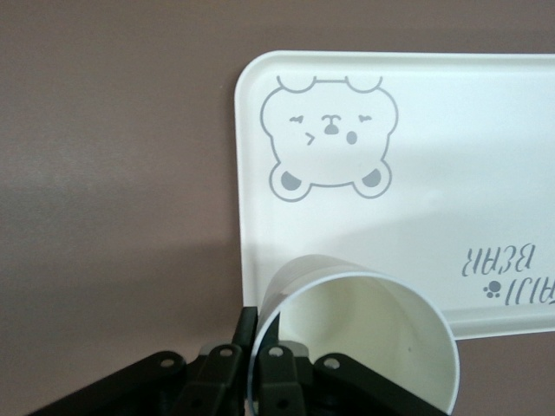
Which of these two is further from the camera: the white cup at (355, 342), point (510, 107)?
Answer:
Point (510, 107), I'd say.
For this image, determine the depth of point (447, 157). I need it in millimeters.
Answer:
Point (447, 157) sits about 261 mm away.
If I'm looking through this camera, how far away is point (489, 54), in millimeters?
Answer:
I'd estimate 246 mm.
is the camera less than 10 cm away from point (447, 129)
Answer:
No.
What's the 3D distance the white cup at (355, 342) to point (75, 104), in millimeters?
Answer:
Estimated: 239 mm.
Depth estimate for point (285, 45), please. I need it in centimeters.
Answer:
24.0 cm from the camera.
